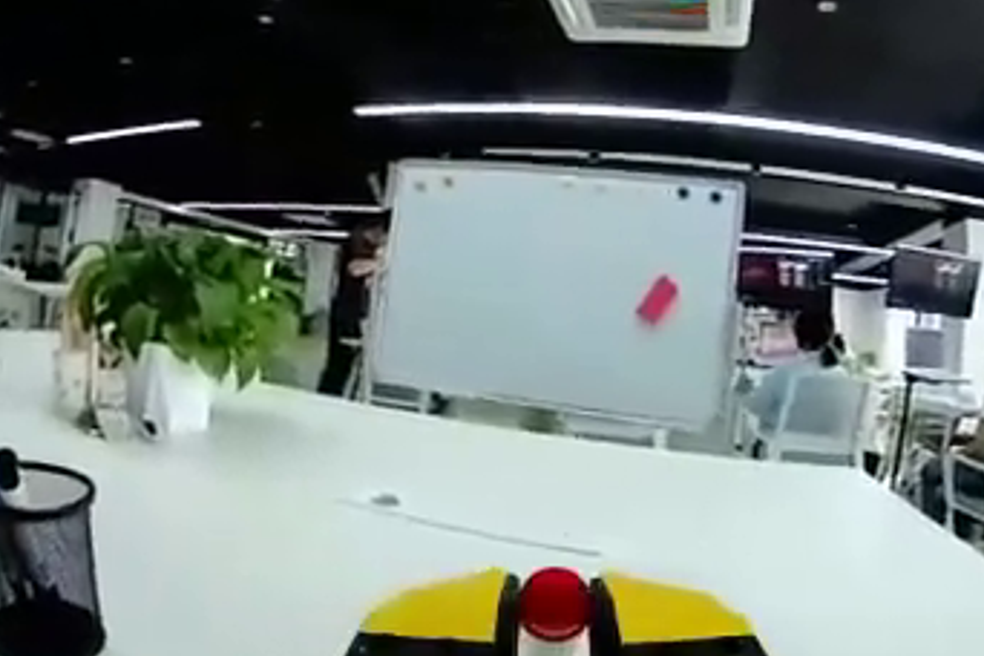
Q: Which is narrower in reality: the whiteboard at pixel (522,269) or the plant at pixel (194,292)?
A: the plant
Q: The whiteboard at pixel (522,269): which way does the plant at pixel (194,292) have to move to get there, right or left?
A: right
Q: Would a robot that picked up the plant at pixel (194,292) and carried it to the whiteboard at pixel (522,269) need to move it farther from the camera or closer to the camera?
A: farther
